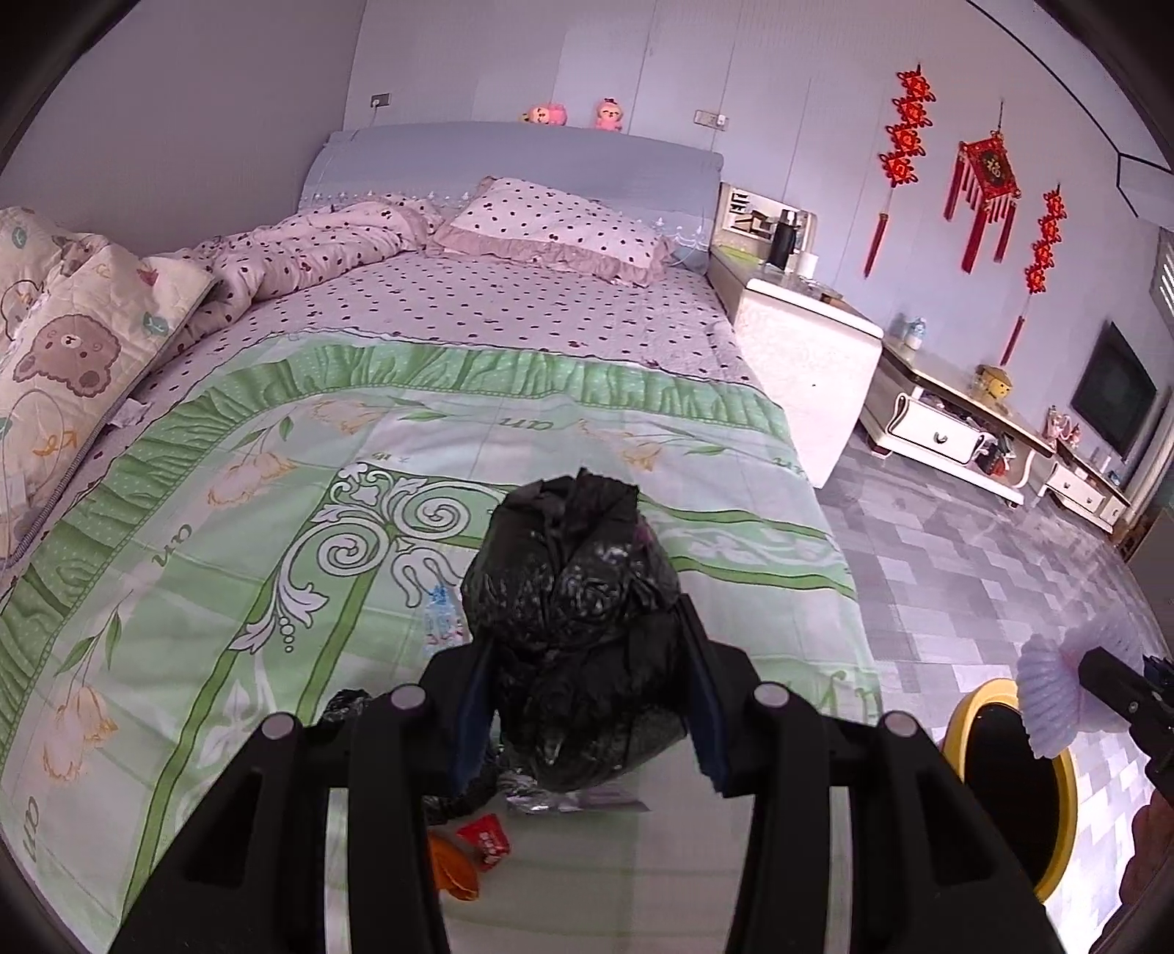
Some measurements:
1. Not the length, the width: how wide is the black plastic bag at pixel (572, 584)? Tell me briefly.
Looks like 4.2 centimeters.
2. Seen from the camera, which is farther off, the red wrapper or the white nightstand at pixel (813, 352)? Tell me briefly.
The more distant is the white nightstand.
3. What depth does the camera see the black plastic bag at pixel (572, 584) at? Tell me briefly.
The black plastic bag at pixel (572, 584) sits about 9.3 centimeters away.
